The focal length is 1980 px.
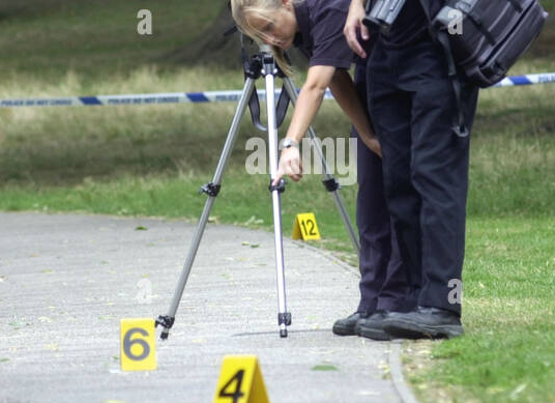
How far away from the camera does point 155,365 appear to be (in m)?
8.04

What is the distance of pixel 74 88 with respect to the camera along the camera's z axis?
954 inches

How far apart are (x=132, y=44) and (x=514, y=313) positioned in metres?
22.3

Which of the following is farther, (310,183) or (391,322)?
(310,183)

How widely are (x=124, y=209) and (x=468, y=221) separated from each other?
10.6ft

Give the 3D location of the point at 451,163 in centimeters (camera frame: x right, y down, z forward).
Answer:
(70, -15, 790)

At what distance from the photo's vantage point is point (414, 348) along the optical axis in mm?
8078

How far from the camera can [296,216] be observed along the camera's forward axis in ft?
44.0

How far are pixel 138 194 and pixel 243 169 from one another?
165cm

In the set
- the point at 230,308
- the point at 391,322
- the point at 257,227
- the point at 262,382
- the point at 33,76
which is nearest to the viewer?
the point at 262,382

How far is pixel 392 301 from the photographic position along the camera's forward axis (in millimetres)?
8400

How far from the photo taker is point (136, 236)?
46.4 feet

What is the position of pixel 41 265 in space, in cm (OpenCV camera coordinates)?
(-151, 41, 1277)

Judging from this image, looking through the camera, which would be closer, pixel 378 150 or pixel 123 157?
pixel 378 150

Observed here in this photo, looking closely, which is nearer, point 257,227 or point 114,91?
point 257,227

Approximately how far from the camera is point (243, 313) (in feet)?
31.7

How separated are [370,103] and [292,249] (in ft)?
14.2

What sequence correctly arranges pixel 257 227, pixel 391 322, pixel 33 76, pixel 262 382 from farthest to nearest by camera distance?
pixel 33 76
pixel 257 227
pixel 391 322
pixel 262 382

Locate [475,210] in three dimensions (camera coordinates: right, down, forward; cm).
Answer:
(149, 7, 1491)

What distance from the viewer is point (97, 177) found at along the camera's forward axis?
19.1 m

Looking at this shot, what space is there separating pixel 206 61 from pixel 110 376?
1865 cm

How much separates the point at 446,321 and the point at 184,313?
2.04 metres

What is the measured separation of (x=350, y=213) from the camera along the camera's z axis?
14721 millimetres
